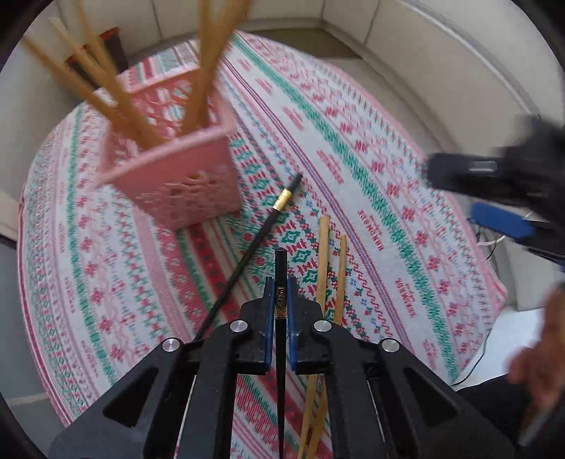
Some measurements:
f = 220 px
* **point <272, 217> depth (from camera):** 17.8 cm.
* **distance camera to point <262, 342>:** 7.0 cm.
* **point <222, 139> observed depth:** 9.4 cm.
